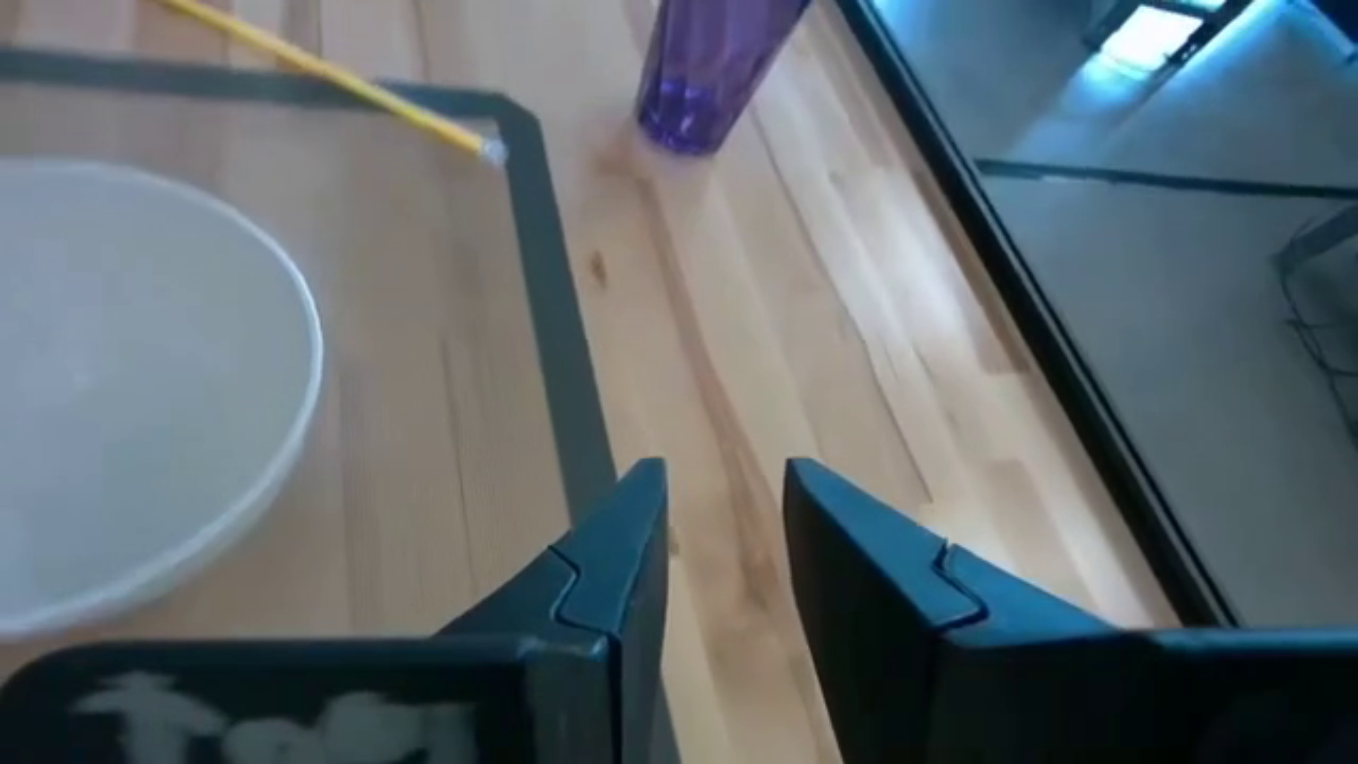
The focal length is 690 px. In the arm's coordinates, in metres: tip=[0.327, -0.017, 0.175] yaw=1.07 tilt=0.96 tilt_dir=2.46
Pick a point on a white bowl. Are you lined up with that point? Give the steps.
White bowl: pixel (128, 383)
Going straight down, the gripper lands at: (578, 689)
Gap right in the picture ≈ -0.182 m
Gap up in the picture ≈ 0.095 m
Picture right, in the arm's axes = (cos(yaw), sin(yaw)) = (cos(1.07), sin(1.07)) = (0.480, 0.877)
Picture up, in the arm's axes = (-sin(yaw), cos(yaw)) = (-0.877, 0.480)
Move = gap right · picture right + gap up · picture up = -0.182 · (0.480, 0.877) + 0.095 · (-0.877, 0.480) = (-0.171, -0.114) m
New position = tip + move = (0.327, -0.017) + (-0.171, -0.114) = (0.156, -0.131) m
Distance to move = √((-0.171)² + (-0.114)²) = 0.206 m
Lined up (within 0.02 m)? 0.206 ≥ 0.02, so no
